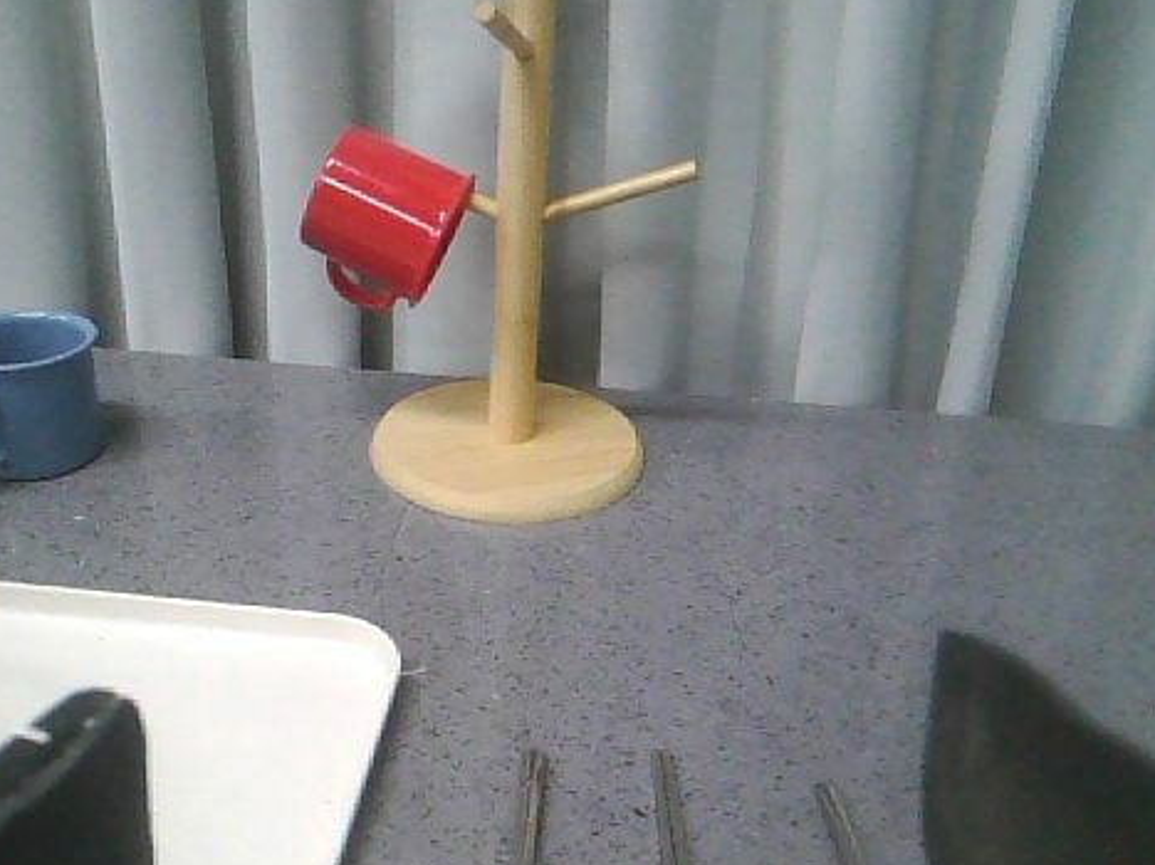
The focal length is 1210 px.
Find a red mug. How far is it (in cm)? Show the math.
Pixel: (384, 213)
Edge pixels: (310, 193), (443, 253)
Size in the image = sqrt((443 - 310)^2 + (253 - 193)^2) = 146 px
True size: about 7.2 cm
Depth = focal length * true size / size in the image = 1210 * 7.2 / 146 = 59.7 cm
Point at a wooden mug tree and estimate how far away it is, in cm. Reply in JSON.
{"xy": [510, 448], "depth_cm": 65.5}
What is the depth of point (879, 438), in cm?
71.1
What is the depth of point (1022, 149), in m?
0.669
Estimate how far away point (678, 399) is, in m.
0.747
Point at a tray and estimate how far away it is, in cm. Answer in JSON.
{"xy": [263, 703], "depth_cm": 47.8}
